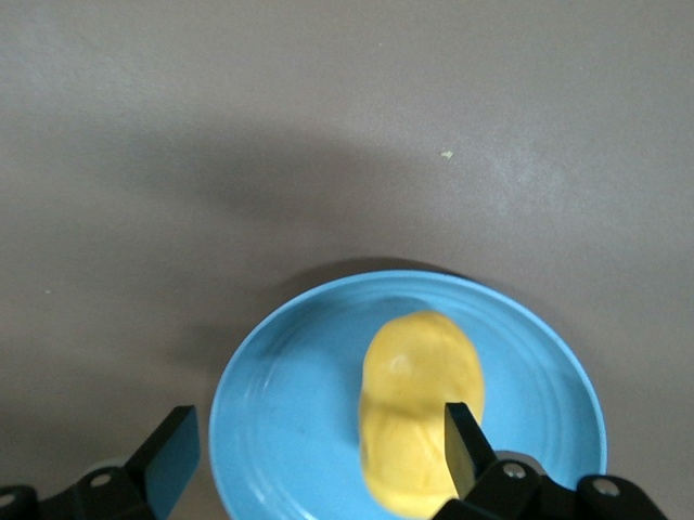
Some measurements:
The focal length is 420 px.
which direction should the robot hand go, and how much, to face the potato at [421, 417] straight on
Use a full sentence.
Answer:
To line the gripper up with the potato at [421, 417], it should move 0.040 m to the right and 0.004 m down.
Give the distance from the end effector fingertips to the light-blue plate at [282, 402]. Use a full sentence.
Answer:
The separation between the fingertips and the light-blue plate at [282, 402] measures 0.066 m.
